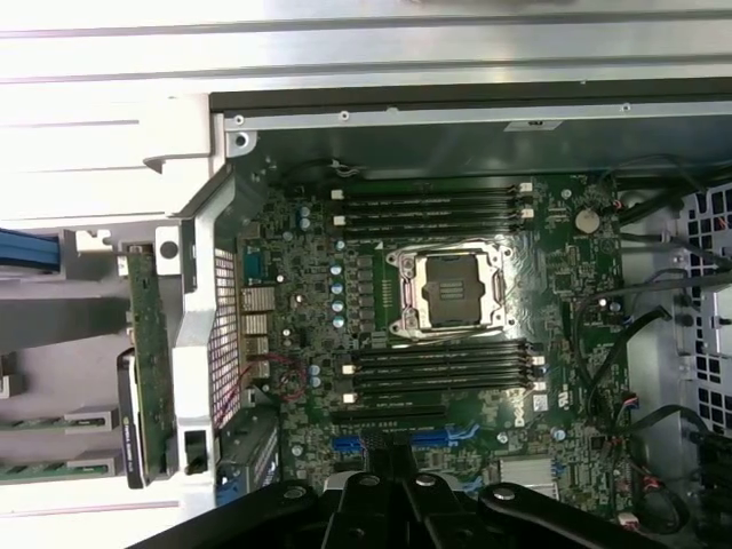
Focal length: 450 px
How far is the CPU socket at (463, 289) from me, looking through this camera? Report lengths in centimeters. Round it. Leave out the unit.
36
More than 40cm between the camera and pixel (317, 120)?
no
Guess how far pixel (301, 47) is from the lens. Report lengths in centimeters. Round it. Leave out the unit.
38
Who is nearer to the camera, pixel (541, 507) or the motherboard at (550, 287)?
pixel (541, 507)
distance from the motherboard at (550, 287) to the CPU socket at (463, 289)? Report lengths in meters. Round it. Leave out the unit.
0.07
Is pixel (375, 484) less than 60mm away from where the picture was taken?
no
